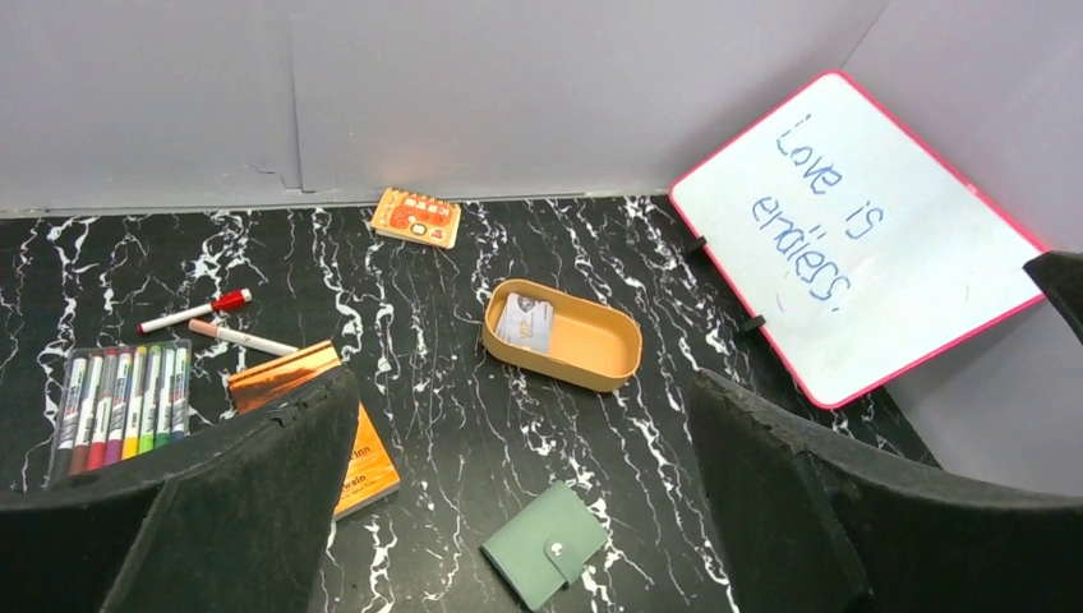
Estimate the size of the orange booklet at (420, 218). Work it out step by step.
Real size ≈ 11.2 cm
Edge pixels: (375, 209), (457, 226)
Size in the image = √((457 - 375)² + (226 - 209)²) = 84 px
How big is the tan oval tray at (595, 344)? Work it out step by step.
Real size ≈ 19.3 cm
Edge pixels: (487, 311), (638, 360)
Size in the image = √((638 - 487)² + (360 - 311)²) = 159 px
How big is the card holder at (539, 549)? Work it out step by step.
Real size ≈ 10.4 cm
Edge pixels: (507, 580), (589, 511)
Size in the image = √((589 - 507)² + (580 - 511)²) = 107 px
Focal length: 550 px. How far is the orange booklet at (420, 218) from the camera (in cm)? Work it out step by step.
Depth = focal length × real size / size in the image = 550 × 11.2 / 84 = 73.3 cm
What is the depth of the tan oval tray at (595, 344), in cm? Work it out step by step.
Depth = focal length × real size / size in the image = 550 × 19.3 / 159 = 66.8 cm
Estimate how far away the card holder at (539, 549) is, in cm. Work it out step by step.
Depth = focal length × real size / size in the image = 550 × 10.4 / 107 = 53.5 cm
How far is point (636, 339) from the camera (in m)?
0.677
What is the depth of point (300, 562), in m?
0.111
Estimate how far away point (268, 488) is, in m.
0.097
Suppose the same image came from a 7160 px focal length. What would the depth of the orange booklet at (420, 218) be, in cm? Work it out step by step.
Depth = focal length × real size / size in the image = 7160 × 11.2 / 84 = 954.7 cm
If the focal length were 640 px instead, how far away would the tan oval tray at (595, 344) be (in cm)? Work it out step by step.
Depth = focal length × real size / size in the image = 640 × 19.3 / 159 = 77.7 cm
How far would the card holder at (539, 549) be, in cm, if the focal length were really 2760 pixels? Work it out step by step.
Depth = focal length × real size / size in the image = 2760 × 10.4 / 107 = 268.3 cm
